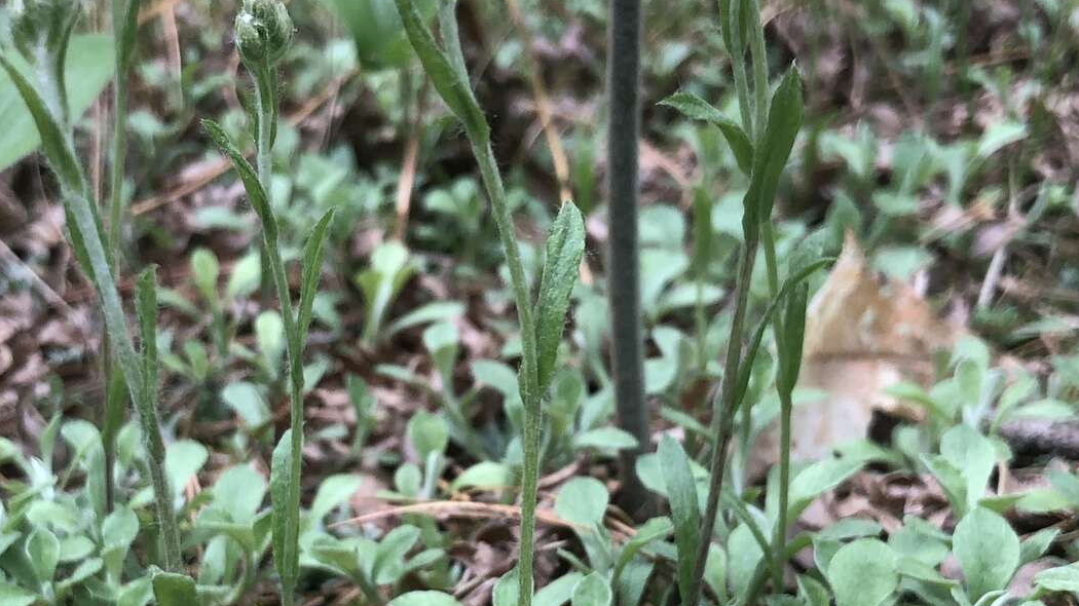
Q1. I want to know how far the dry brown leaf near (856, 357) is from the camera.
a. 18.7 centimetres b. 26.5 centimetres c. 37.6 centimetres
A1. c.

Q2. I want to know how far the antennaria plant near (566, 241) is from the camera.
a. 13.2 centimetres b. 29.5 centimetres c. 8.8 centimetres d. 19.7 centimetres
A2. d.

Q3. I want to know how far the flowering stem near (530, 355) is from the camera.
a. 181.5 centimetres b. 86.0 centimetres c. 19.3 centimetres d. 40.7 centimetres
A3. c.

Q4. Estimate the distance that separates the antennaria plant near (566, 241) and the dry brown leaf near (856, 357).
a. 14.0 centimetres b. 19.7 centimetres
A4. b.

